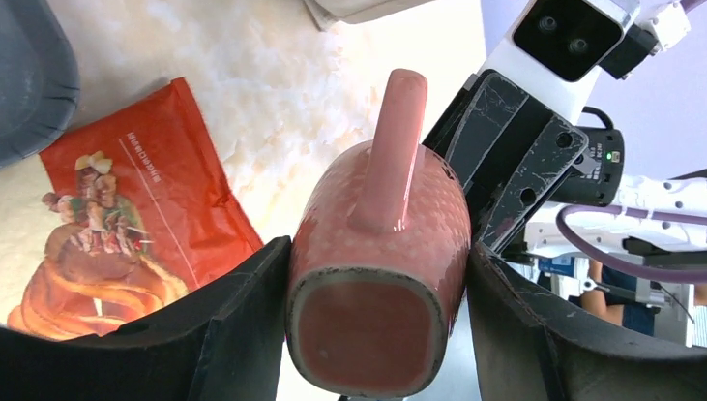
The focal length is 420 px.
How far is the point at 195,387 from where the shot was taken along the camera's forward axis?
7.1 cm

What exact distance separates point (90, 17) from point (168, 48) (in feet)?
0.157

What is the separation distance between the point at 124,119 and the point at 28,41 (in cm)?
5.5

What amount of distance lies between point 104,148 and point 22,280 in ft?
0.251

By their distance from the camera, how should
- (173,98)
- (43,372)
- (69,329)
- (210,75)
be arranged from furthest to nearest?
(210,75) → (173,98) → (69,329) → (43,372)

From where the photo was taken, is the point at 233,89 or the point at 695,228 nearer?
the point at 233,89

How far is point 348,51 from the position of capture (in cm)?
44.7

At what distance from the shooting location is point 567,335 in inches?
2.73

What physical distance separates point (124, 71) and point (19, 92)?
58mm

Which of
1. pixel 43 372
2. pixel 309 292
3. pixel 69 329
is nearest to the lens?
pixel 43 372

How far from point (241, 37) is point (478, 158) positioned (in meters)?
0.228

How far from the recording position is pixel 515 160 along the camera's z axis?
19.5 centimetres

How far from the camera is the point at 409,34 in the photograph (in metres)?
0.551

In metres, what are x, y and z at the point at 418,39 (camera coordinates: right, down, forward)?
(0.090, -0.223, 0.573)

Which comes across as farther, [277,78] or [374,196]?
[277,78]

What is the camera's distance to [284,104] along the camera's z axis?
37.6 centimetres

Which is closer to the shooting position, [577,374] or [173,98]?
[577,374]

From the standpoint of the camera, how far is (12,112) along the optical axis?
21.7 cm

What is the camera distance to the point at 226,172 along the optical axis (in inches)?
12.98

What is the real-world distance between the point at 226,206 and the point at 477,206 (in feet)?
0.651

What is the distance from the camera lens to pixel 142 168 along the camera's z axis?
256 mm

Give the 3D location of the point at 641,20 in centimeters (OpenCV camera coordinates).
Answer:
(13.3, -8.3, 18.4)

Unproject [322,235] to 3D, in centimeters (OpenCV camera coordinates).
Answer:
(-0.8, 1.0, 11.5)
